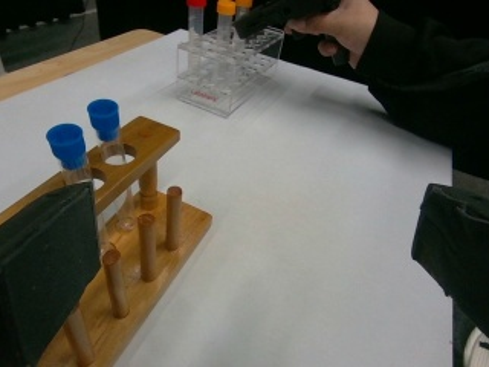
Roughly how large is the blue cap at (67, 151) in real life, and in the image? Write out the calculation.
True size: about 2.2 cm
Endpoints: (61, 123), (71, 168)
Apparent size = sqrt((71 - 61)^2 + (168 - 123)^2) = 46 px
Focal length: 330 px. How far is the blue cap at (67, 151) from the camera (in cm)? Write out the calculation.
Depth = focal length * true size / apparent size = 330 * 2.2 / 46 = 15.8 cm
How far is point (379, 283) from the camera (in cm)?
26.2
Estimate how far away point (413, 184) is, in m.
0.36
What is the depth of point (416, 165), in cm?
38.9
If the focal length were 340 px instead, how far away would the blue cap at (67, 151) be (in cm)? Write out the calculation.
Depth = focal length * true size / apparent size = 340 * 2.2 / 46 = 16.3 cm
